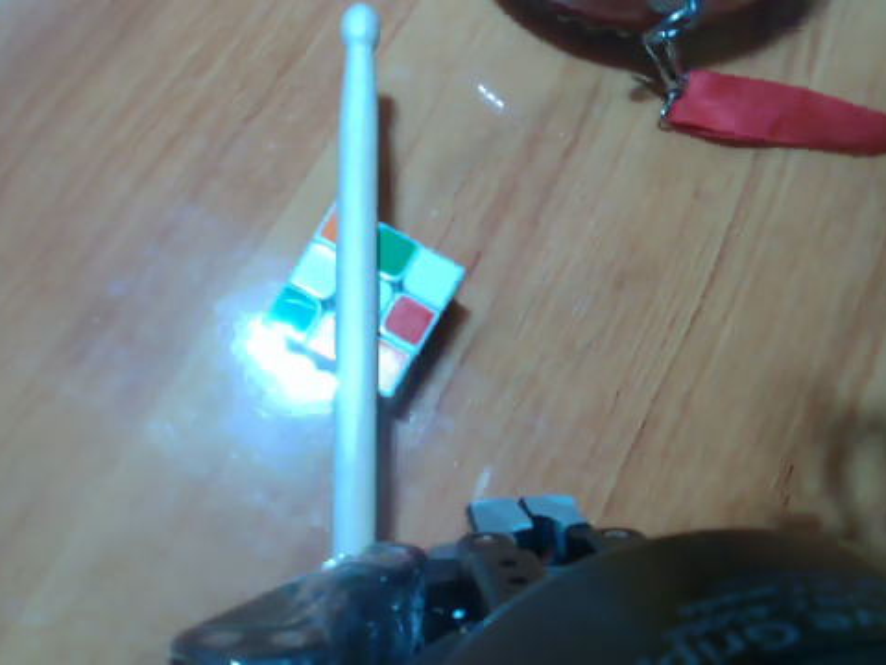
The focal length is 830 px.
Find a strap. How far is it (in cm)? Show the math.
Location: (737, 109)
Endpoints: (808, 147), (816, 92)
Apparent size = √((816 − 808)² + (147 − 92)²) = 56 px
Physical size ≈ 2.3 cm
Depth = focal length × physical size ÷ apparent size = 830 × 2.3 ÷ 56 = 34.1 cm
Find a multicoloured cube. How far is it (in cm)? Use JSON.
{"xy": [421, 276], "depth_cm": 29.4}
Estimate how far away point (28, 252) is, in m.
0.356
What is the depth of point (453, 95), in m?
0.364
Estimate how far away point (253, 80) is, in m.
0.366
